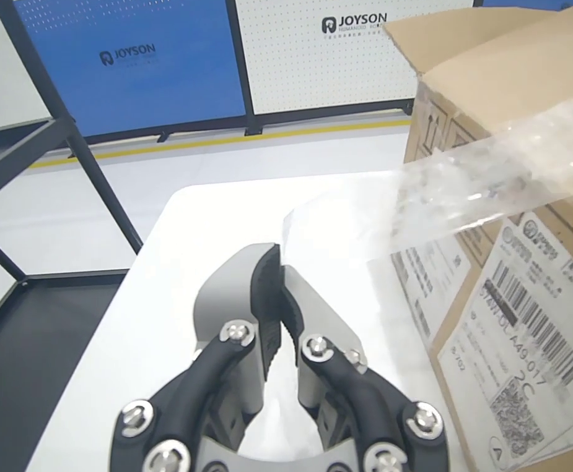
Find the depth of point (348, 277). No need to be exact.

about 29 centimeters

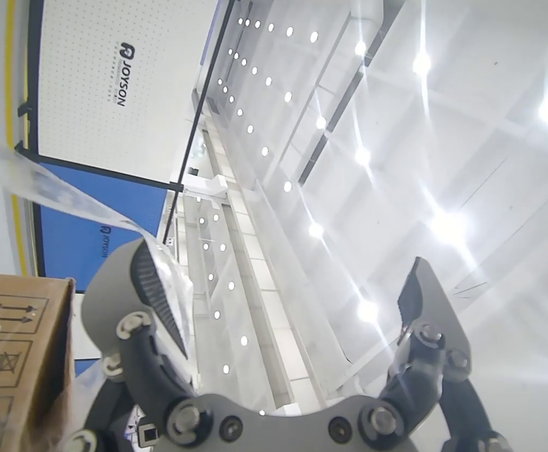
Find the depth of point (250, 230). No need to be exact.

about 625 centimeters

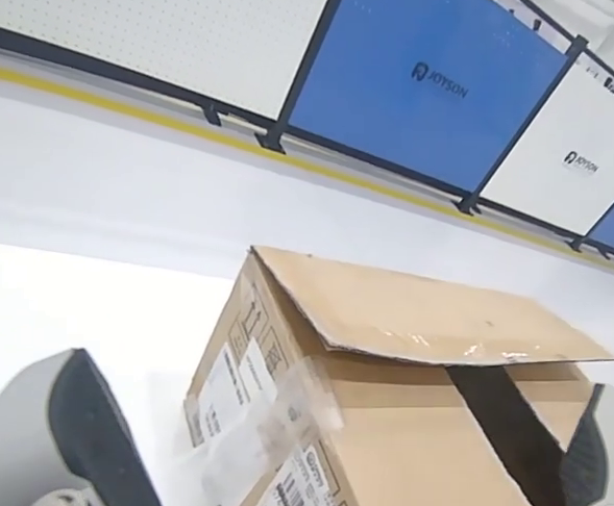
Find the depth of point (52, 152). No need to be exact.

about 198 centimeters

